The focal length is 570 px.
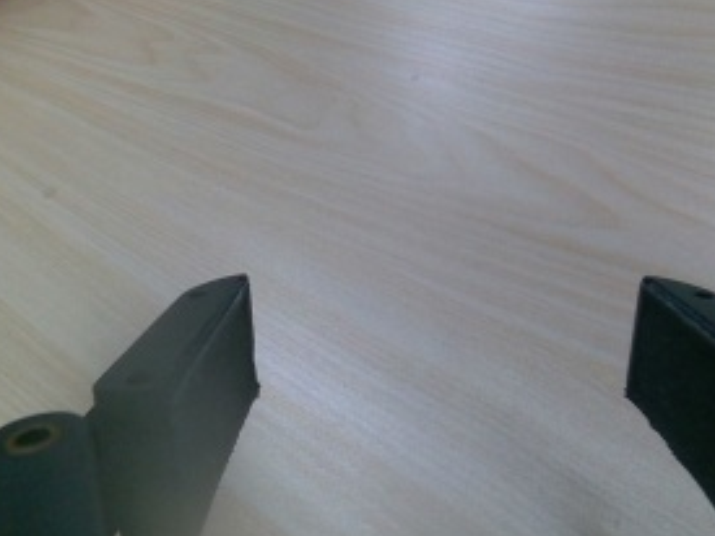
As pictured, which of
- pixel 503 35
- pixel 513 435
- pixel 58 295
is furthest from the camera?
pixel 503 35

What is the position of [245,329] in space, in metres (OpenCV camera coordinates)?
(-0.019, 0.011, 0.100)

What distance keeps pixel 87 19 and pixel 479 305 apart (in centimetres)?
30.5

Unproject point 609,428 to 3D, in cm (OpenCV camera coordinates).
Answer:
(6.5, 4.1, 14.0)

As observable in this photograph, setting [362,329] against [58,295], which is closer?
[362,329]

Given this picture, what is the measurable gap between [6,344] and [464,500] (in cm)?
15.9

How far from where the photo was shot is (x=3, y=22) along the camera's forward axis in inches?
14.21

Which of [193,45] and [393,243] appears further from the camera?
[193,45]

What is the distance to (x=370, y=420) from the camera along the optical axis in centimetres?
15.4

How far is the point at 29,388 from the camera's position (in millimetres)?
183

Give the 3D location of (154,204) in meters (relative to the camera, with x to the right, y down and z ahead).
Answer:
(-0.079, -0.025, 0.226)

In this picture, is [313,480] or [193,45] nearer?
[313,480]

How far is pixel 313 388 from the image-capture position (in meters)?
0.164

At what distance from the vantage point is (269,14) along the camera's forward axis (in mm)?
305

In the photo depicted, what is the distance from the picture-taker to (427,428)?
15.0 cm

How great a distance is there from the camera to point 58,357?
0.189 m

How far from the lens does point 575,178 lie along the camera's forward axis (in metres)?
0.193

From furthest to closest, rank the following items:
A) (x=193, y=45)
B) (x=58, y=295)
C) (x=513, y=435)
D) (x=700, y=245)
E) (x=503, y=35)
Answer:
(x=193, y=45)
(x=503, y=35)
(x=58, y=295)
(x=700, y=245)
(x=513, y=435)

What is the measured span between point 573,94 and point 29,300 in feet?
0.715

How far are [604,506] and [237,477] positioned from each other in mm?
93

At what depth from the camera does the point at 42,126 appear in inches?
10.91

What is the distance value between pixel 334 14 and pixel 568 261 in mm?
193

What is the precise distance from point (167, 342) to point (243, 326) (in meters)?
0.019
